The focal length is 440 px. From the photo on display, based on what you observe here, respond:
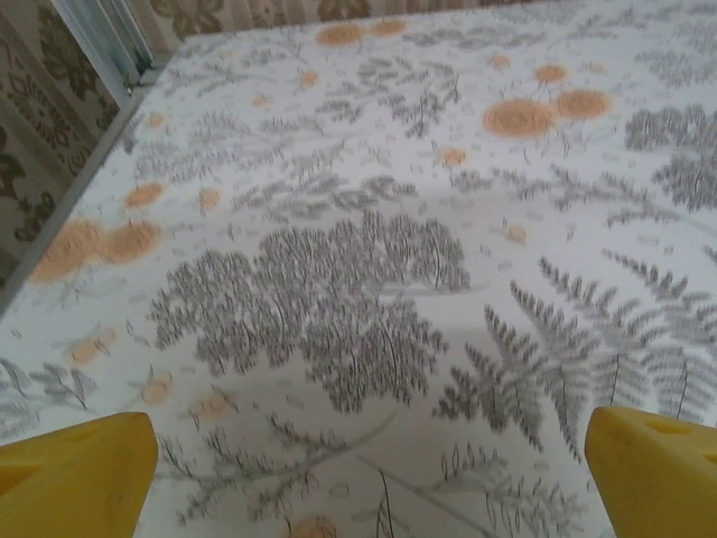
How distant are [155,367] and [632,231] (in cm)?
23.2

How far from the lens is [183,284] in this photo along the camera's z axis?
22.3cm

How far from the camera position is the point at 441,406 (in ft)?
0.557

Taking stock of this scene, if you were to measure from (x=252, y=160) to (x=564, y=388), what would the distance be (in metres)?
0.217

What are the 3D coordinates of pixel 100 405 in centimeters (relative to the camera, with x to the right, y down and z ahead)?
(-11.4, 5.9, 18.9)

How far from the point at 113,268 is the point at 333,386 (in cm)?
14.4

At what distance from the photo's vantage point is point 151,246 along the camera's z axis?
243 millimetres

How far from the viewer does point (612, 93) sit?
0.891ft

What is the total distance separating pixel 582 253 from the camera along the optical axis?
0.203m

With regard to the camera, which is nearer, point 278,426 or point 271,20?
point 278,426

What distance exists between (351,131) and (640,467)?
0.809ft

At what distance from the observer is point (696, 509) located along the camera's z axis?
0.212ft

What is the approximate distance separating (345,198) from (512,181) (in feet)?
0.302

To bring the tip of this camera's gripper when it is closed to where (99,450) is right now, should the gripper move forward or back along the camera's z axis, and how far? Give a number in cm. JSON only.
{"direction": "back", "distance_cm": 1.7}

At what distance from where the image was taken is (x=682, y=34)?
30.0cm

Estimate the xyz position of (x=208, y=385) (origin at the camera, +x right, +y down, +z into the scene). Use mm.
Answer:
(-66, 50, 188)

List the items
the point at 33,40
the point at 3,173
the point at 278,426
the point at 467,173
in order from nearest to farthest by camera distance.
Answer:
the point at 278,426, the point at 467,173, the point at 3,173, the point at 33,40

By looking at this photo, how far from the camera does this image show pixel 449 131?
26.9 centimetres

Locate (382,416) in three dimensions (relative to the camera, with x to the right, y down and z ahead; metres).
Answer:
(0.008, 0.057, 0.170)

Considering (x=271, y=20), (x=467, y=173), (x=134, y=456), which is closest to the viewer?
(x=134, y=456)

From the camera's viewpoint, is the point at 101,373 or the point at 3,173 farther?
the point at 3,173

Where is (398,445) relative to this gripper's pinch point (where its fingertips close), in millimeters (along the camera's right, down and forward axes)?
(12, 32, 69)

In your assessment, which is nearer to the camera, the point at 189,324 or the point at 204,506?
the point at 204,506

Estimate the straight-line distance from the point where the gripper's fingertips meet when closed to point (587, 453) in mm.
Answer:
48

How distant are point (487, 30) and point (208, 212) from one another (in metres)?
0.256

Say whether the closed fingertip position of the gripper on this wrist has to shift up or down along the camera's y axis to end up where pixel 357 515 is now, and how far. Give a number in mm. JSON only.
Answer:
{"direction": "down", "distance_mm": 51}

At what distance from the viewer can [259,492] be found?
0.159 meters
